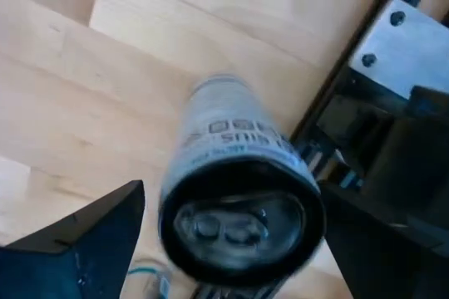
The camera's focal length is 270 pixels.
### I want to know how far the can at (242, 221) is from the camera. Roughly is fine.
9 centimeters

